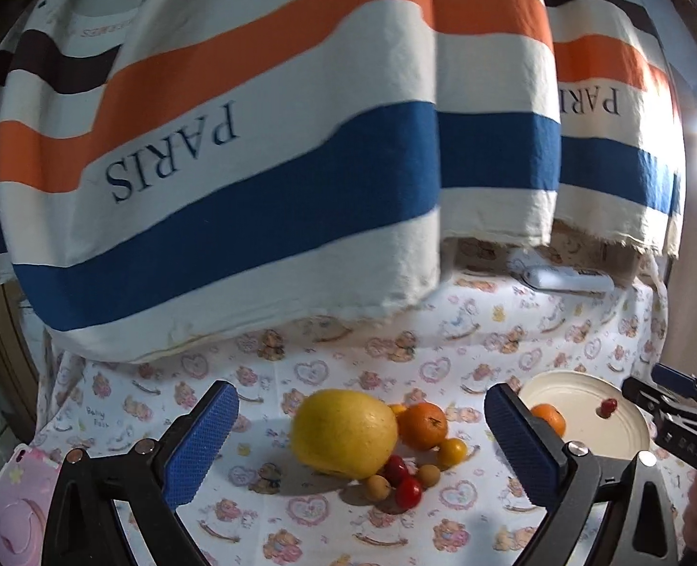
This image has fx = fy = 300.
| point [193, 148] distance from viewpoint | 185 millimeters |
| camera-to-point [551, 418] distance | 216 millimeters |
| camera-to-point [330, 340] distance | 281 millimeters |
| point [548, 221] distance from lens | 205 millimeters |
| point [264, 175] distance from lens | 185 millimeters |
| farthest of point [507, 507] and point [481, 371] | point [481, 371] |
